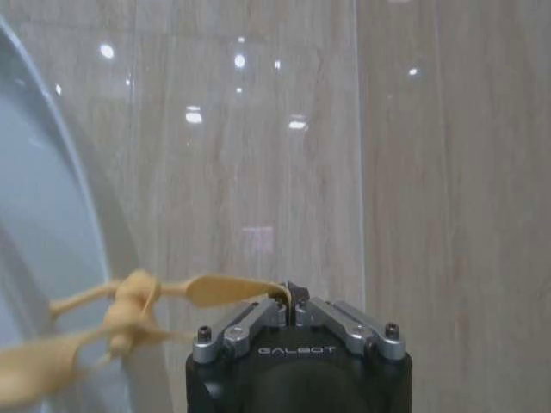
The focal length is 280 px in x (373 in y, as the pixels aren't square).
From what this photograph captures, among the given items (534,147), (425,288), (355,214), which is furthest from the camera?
(355,214)

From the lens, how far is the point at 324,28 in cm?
59.4

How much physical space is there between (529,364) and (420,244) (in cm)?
17.2

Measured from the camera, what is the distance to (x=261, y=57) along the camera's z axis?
57.5cm

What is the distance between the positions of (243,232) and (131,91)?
308 mm

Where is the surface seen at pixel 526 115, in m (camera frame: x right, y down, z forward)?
(0.229, -0.065, 0.257)

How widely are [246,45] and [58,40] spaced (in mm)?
378

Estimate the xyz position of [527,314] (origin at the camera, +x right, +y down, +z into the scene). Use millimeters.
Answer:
(226, 72, 252)

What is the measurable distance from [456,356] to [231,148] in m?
0.432

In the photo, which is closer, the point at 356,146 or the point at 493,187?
the point at 493,187

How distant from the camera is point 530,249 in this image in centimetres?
25.0

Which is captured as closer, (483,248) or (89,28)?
(483,248)

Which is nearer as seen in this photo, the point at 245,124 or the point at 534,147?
the point at 534,147

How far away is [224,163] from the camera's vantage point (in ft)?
1.749

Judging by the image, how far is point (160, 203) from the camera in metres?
0.518

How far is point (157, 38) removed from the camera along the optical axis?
57.0cm

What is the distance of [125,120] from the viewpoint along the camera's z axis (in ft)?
1.758

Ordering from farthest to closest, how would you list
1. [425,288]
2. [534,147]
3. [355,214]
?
[355,214], [425,288], [534,147]

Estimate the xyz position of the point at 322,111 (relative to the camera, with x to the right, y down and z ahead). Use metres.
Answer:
(0.087, -0.149, 0.563)

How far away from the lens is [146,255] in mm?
505

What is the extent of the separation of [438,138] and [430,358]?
22.6cm

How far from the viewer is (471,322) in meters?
0.313

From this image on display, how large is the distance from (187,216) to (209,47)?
267 millimetres
